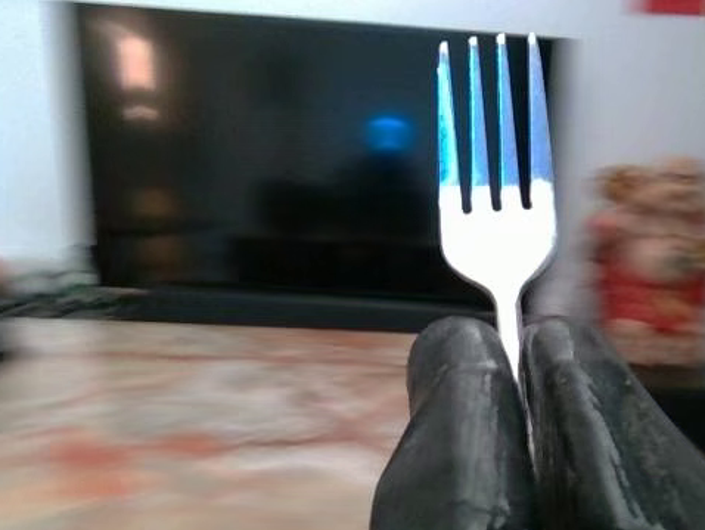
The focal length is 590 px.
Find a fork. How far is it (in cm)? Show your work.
Position in the image: (497, 248)
Endpoints: (440, 210), (553, 203)
Apparent size = sqrt((553 - 440)^2 + (210 - 203)^2) = 113 px
Physical size ≈ 2.3 cm
Distance = focal length * physical size / apparent size = 590 * 2.3 / 113 = 12.0 cm
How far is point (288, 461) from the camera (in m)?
0.431
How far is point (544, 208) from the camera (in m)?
0.118
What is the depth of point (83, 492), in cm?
38.3
